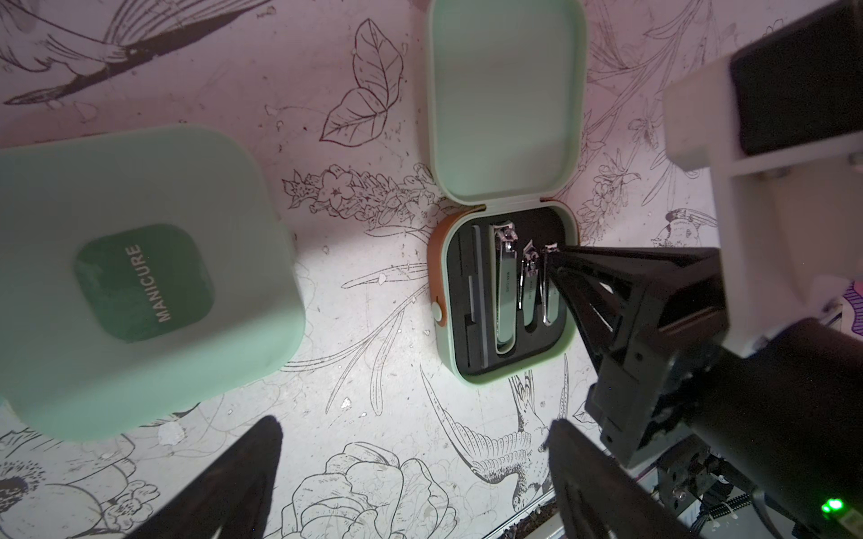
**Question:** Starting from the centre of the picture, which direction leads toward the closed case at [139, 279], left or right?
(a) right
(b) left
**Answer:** b

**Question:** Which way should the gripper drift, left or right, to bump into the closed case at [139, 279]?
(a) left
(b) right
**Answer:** a

